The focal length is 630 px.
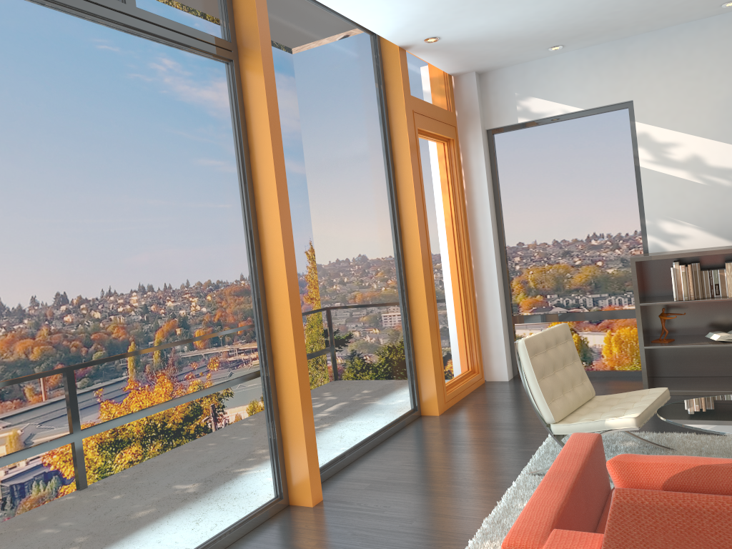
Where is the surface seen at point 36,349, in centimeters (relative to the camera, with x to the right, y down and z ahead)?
(-130, 32, 249)

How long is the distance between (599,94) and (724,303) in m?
2.19

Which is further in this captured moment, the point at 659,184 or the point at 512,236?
the point at 512,236

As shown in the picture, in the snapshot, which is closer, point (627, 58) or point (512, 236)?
point (627, 58)

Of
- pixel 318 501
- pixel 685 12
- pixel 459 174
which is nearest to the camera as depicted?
pixel 318 501

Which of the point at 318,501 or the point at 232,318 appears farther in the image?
the point at 318,501

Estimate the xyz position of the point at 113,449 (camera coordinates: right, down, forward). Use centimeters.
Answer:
(-110, 79, 276)

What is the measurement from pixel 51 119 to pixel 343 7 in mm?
2413

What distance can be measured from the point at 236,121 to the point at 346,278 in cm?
146

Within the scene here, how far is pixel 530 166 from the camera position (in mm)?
6383

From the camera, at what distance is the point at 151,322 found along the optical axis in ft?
9.86

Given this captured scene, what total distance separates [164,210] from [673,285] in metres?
4.09

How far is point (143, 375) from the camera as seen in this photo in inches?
116

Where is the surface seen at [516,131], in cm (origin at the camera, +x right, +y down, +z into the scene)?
(153, -139, 643)

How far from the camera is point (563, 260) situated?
6291mm

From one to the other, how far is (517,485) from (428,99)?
3822 mm

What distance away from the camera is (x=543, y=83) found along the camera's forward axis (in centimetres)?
619

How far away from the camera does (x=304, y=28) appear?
174 inches

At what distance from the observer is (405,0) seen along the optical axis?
439 cm

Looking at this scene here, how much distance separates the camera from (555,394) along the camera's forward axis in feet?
12.2

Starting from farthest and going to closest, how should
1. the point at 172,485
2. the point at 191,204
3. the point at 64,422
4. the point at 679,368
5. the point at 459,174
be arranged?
the point at 459,174 > the point at 679,368 > the point at 191,204 > the point at 172,485 > the point at 64,422

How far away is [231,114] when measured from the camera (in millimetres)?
3654

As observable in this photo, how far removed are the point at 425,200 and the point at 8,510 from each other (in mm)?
4233
